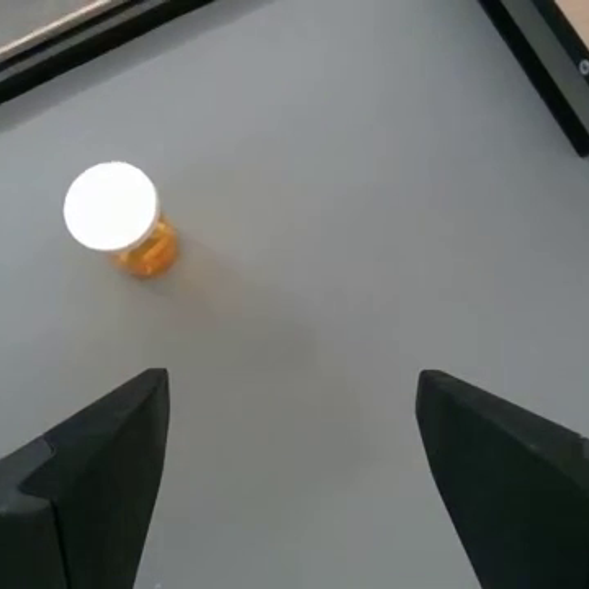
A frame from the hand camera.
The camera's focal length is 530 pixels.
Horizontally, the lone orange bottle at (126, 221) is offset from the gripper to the left.
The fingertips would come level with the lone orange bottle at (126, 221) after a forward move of 5.9 inches.
